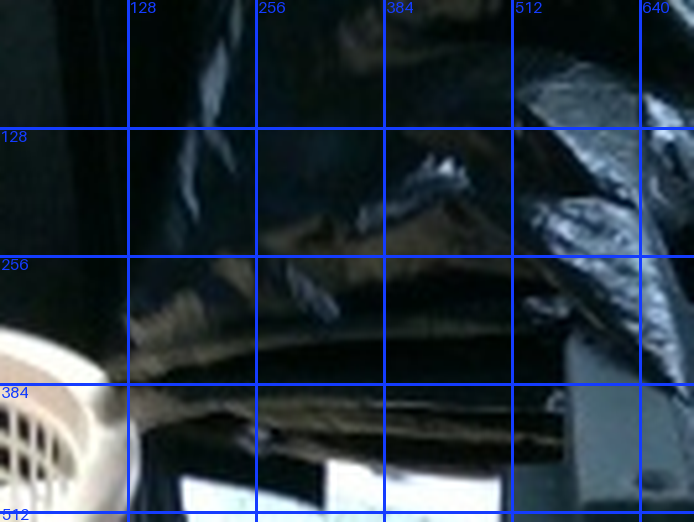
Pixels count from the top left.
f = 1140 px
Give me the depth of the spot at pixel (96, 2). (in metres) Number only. 1.60
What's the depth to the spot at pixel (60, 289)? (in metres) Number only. 1.80
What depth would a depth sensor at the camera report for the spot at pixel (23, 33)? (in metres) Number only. 1.64
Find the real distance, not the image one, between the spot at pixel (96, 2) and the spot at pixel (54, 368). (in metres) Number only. 1.32
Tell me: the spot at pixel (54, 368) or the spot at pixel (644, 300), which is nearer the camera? spot at pixel (644, 300)
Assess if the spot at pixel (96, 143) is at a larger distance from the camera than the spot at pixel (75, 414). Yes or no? yes
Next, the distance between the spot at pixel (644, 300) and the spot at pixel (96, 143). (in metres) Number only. 1.63
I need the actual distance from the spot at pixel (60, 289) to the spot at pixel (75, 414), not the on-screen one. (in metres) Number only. 1.50
